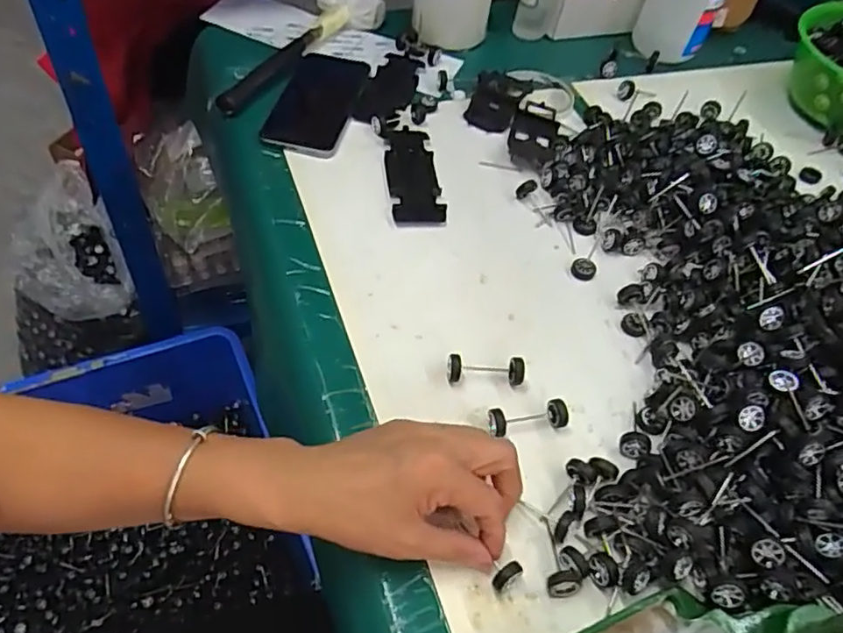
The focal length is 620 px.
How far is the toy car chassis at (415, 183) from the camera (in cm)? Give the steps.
Opposite edges: (405, 128), (421, 225)
Physical size across the view ~ 9.1 cm
Size in pixels = sqrt((421 - 405)**2 + (225 - 128)**2) = 98 px
Depth = focal length * physical size / size in pixels = 620 * 9.1 / 98 = 57.6 cm
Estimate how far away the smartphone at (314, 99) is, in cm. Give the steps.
Opposite edges: (337, 57), (293, 150)
Physical size across the view ~ 10.5 cm
Size in pixels = sqrt((337 - 293)**2 + (150 - 57)**2) = 103 px
Depth = focal length * physical size / size in pixels = 620 * 10.5 / 103 = 63.2 cm
